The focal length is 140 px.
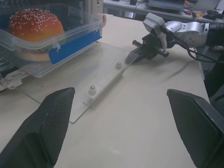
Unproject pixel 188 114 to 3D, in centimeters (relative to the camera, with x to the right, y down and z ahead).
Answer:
(4.2, 1.6, 7.5)

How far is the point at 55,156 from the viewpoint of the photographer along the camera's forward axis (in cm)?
6.7

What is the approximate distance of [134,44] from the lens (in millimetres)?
408

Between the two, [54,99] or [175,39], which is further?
[175,39]

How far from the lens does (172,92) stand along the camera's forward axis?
94 millimetres

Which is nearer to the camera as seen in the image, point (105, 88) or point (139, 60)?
point (105, 88)

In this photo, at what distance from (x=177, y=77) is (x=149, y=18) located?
0.519ft

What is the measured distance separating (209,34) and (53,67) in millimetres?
389

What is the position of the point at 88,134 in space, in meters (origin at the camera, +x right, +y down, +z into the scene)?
(-0.034, 0.072, 0.195)

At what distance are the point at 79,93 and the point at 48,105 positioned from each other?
18.9 centimetres

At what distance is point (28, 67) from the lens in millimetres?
223

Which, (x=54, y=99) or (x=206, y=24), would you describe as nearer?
(x=54, y=99)

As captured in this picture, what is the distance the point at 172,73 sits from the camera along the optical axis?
346 millimetres

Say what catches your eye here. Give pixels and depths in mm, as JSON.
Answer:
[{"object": "white handle", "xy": [104, 84], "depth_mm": 282}]

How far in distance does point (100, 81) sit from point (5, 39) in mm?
169

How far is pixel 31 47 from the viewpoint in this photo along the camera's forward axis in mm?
191

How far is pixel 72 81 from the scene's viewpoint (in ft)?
0.921

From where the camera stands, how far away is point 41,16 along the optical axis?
0.235m
